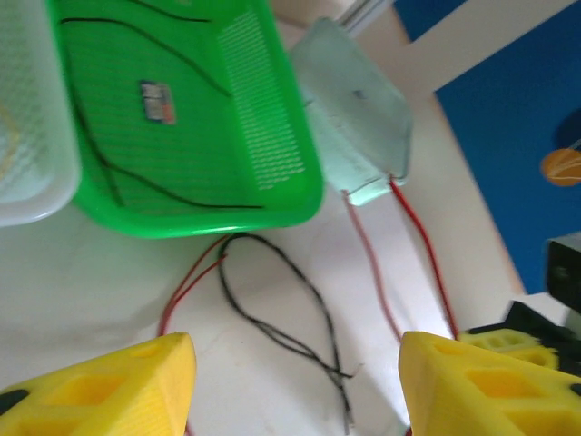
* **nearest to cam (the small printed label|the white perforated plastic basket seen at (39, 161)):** white perforated plastic basket
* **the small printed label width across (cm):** 4
